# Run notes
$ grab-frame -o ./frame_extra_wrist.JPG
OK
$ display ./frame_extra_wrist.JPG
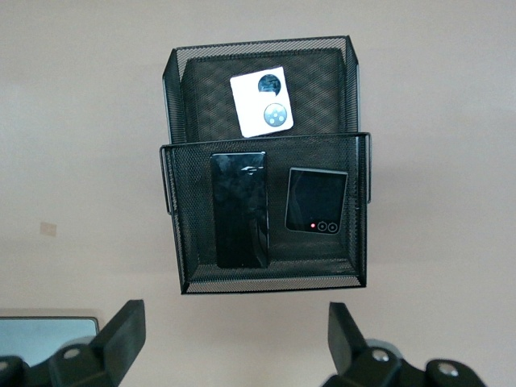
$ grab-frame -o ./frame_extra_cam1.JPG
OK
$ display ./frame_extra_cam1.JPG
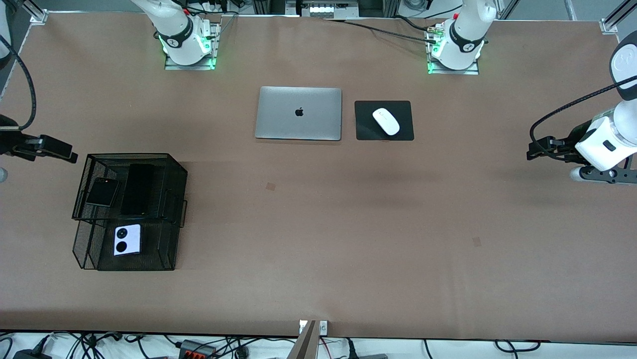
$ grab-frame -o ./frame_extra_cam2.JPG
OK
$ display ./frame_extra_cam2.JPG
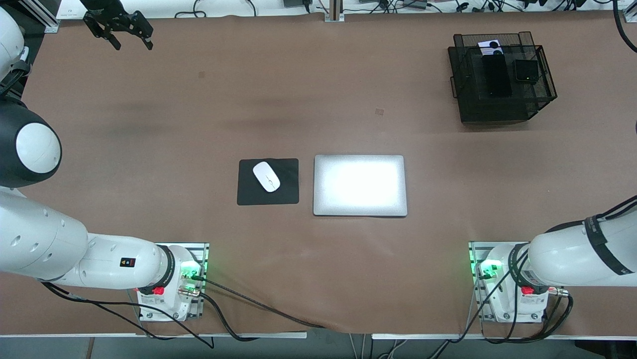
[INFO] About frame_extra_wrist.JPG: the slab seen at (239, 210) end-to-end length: 15.3 centimeters
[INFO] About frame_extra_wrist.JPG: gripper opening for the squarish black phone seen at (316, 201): 7.0 centimeters
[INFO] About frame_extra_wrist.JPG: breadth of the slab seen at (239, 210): 7.0 centimeters
